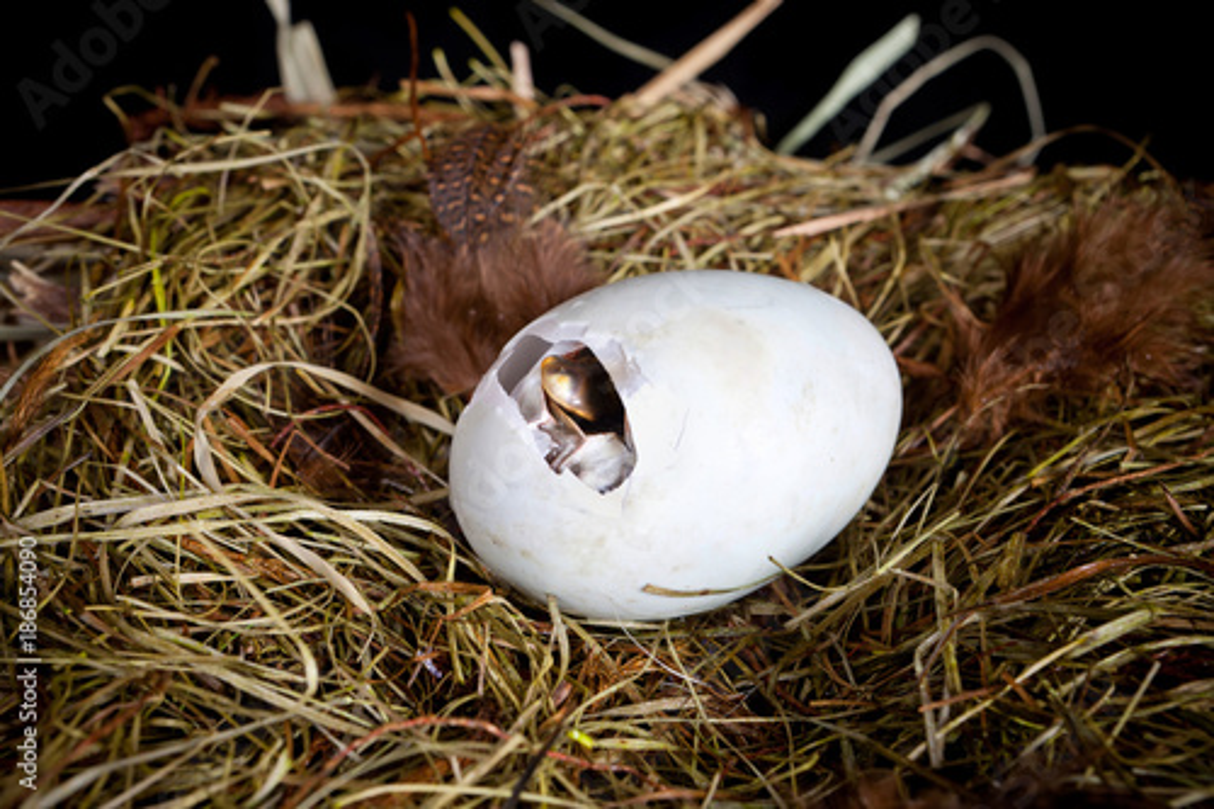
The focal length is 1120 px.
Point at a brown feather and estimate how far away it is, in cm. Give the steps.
Pixel: (477, 263)
Opposite edges: (438, 385), (520, 129)
Size in the image = sqrt((520 - 438)**2 + (385 - 129)**2) = 269 px
Actual size ~ 4.0 cm
Depth = focal length * actual size / size in the image = 1120 * 4.0 / 269 = 16.7 cm
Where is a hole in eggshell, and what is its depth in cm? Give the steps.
Pixel: (571, 409)
Opposite edges: (523, 338), (620, 484)
Size in the image = sqrt((620 - 523)**2 + (484 - 338)**2) = 175 px
Actual size ~ 2.3 cm
Depth = focal length * actual size / size in the image = 1120 * 2.3 / 175 = 14.7 cm
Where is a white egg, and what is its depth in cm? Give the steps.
Pixel: (671, 440)
Opposite edges: (457, 513), (894, 368)
Size in the image = sqrt((894 - 457)**2 + (513 - 368)**2) = 460 px
Actual size ~ 5.8 cm
Depth = focal length * actual size / size in the image = 1120 * 5.8 / 460 = 14.1 cm
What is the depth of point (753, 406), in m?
0.139
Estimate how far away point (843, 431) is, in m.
0.144
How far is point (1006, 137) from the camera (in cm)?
23.2
